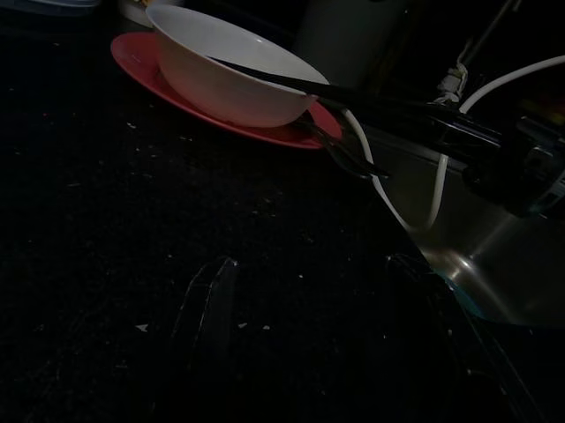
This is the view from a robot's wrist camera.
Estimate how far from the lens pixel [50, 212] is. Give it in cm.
About 15.2 centimeters
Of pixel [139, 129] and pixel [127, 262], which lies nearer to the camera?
Pixel [127, 262]
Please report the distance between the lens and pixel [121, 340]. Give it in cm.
About 12.3 centimeters
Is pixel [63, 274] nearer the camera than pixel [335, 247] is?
Yes
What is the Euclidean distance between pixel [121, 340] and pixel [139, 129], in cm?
About 15.4 centimeters
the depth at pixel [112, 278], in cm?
About 14.0 centimeters
